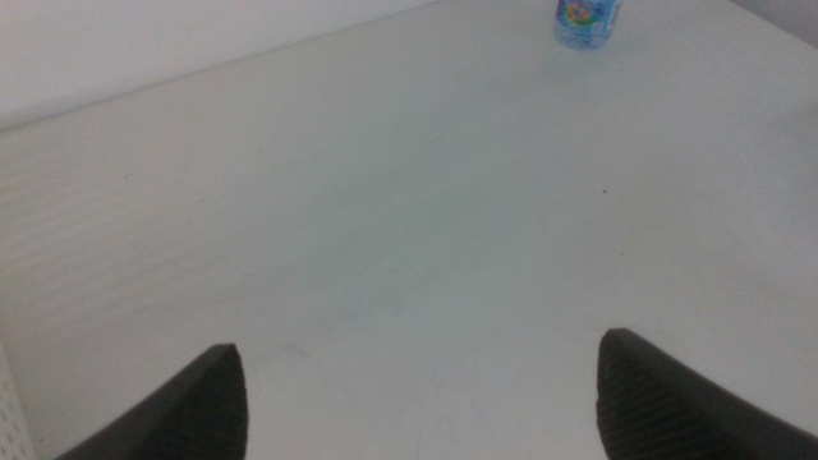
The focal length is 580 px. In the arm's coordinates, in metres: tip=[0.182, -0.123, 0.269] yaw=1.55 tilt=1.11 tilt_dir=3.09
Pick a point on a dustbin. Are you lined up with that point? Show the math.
Dustbin: at (8, 415)
Where the gripper would land if lowered vertically: below the image
Gap right in the image ~ -0.246 m
Gap up in the image ~ 0.106 m
Image right, in the arm's axes = (cos(yaw), sin(yaw)) = (cos(1.55), sin(1.55)) = (0.021, 1.000)
Image up, in the arm's axes = (-sin(yaw), cos(yaw)) = (-1.000, 0.021)
Move = gap right * image right + gap up * image up = -0.246 * (0.021, 1.000) + 0.106 * (-1.000, 0.021) = (-0.111, -0.244) m
New position = tip + move = (0.182, -0.123) + (-0.111, -0.244) = (0.071, -0.367) m
Length of the move = sqrt((-0.111)**2 + (-0.244)**2) = 0.268 m
Lined up (within 0.02 m)? 0.268 >= 0.02, so no
